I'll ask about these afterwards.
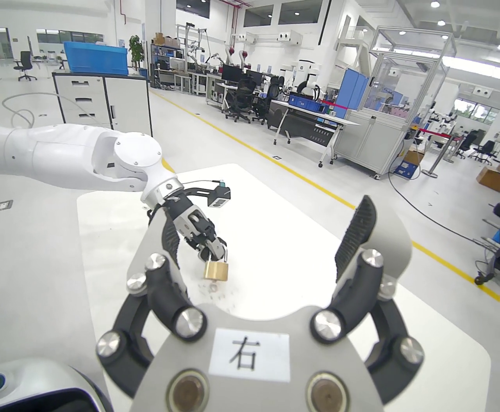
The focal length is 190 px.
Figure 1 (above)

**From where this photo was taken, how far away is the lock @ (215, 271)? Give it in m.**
About 0.36 m

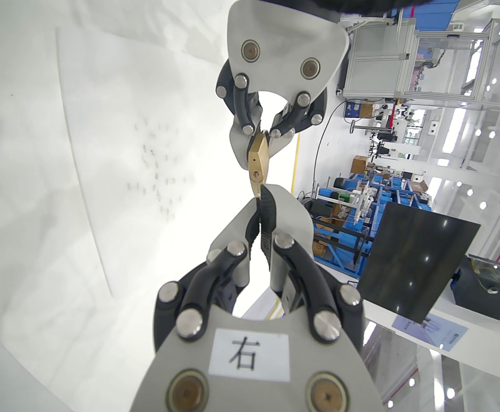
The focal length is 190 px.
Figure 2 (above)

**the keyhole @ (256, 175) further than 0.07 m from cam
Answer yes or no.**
Yes

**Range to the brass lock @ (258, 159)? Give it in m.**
About 0.15 m

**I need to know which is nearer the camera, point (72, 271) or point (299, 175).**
Point (72, 271)

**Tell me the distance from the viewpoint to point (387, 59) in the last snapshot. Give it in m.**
About 2.30 m

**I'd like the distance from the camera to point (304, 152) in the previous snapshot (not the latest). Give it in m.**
About 3.36 m

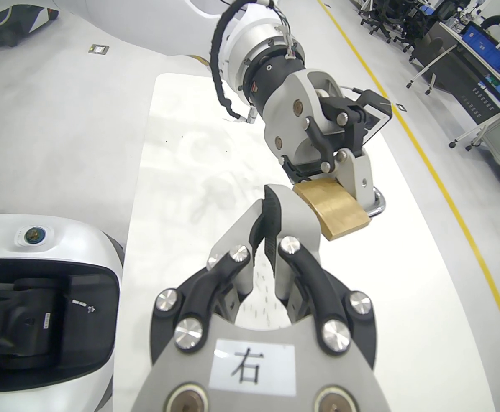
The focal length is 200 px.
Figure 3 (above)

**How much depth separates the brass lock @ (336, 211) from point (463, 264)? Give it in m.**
About 1.19 m

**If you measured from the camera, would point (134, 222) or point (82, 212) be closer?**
Point (134, 222)

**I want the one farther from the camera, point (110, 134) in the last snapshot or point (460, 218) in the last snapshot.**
Point (460, 218) in the last snapshot

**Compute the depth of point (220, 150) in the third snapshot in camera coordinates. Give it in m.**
About 0.40 m

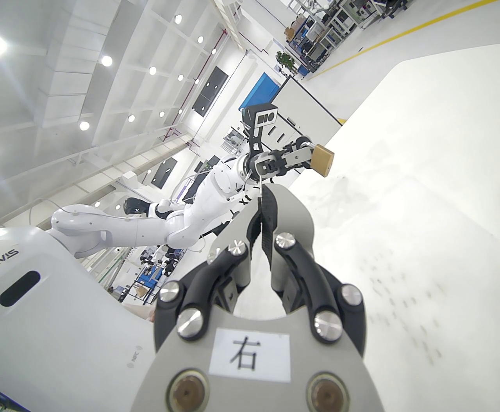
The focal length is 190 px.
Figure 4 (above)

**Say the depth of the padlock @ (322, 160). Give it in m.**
About 0.29 m

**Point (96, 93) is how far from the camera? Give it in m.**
About 3.41 m

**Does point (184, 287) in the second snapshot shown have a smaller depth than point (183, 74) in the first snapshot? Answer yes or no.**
Yes

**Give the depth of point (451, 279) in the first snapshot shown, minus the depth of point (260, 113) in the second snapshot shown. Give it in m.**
1.23 m

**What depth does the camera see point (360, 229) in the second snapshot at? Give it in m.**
About 2.81 m

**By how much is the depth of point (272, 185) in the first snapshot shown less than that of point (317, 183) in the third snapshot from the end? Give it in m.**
0.92 m

